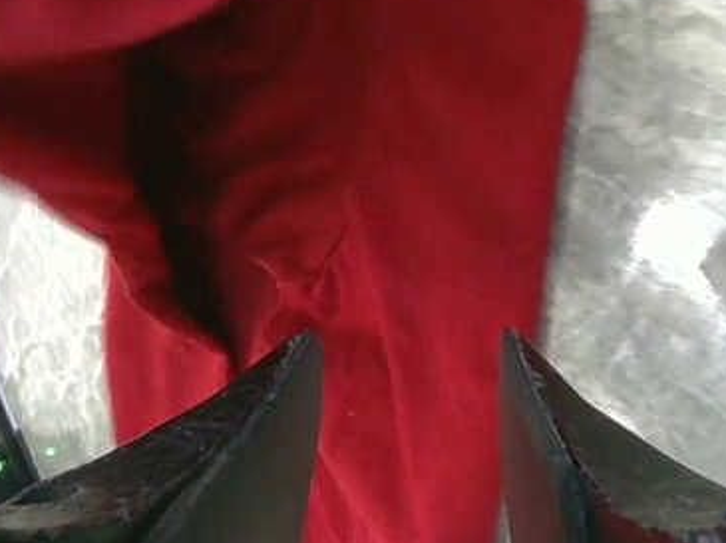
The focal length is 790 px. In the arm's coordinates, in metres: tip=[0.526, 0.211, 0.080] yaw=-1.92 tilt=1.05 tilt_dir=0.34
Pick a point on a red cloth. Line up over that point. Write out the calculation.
Red cloth: pixel (257, 22)
Where the gripper would land: (600, 304)
Error right in the image ≈ -0.132 m
Error up in the image ≈ 0.079 m
Image right, in the arm's axes = (cos(yaw), sin(yaw)) = (cos(-1.92), sin(-1.92)) = (-0.342, -0.940)
Image up, in the arm's axes = (-sin(yaw), cos(yaw)) = (0.940, -0.342)
Move = error right × image right + error up × image up = -0.132 × (-0.342, -0.940) + 0.079 × (0.940, -0.342) = (0.119, 0.097) m
New position = tip + move = (0.526, 0.211) + (0.119, 0.097) = (0.645, 0.308) m
Distance to move = √(0.119² + 0.097²) = 0.154 m
Lined up to begin with (within 0.02 m)? 0.154 ≥ 0.02, so no
